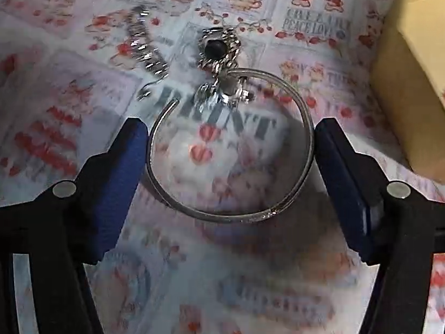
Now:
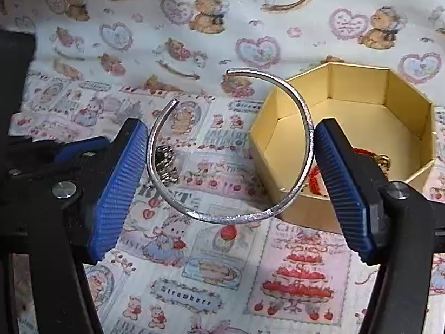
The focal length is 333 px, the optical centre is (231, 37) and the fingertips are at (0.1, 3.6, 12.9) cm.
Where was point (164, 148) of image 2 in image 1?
[221, 32]
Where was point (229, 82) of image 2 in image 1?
out of view
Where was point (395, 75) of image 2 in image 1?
out of view
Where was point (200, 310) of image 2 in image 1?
[300, 324]
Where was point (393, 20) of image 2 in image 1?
out of view
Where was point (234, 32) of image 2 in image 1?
out of view
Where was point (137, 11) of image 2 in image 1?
out of view
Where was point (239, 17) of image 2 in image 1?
out of view
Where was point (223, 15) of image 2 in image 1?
out of view
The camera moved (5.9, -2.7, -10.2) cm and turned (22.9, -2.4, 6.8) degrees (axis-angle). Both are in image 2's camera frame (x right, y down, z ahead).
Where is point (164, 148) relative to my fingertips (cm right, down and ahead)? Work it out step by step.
Match in image 1: (221, 32)
Lens distortion: small
Without the rotation = (221, 32) rotated by (-22.9, 2.4, -6.8) degrees = (243, 172)
Parallax in x = 243 - 164 = 79 px
Pixels from centre = 243 - 231 = 12 px
Depth = (focal length * move right - pixels from centre * move ahead) / parallax = (333 * 5.9 - 12 * (-10.2)) / 79 = (1964.7 - (-122.4)) / 79 = 2087.1 / 79 = 26.4 cm
Right of the camera ≈ -5.6 cm
Down from the camera ≈ 9.3 cm
From the fingertips = (right, down, depth) - fingertips = (-5.6, 9.3, 26.4) - (0.1, 3.6, 12.9) = (-5.7, 5.7, 13.5) cm
Between the fingers? no
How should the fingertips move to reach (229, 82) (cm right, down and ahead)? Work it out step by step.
Match in image 1: out of view, so can't triangulate
Depth ≈ 29.1 cm
Right of the camera = (x - centre x) * depth / focal length = (229 - 231) * 29.1 / 333 = -0.2 cm
Down from the camera = (y - centre y) * depth / focal length = (82 - 37) * 29.1 / 333 = 3.9 cm
From the fingertips = (right, down, depth) - fingertips = (-0.2, 3.9, 29.1) - (0.1, 3.6, 12.9) = (-0.3, 0.3, 16.2) cm
Between the fingers? no
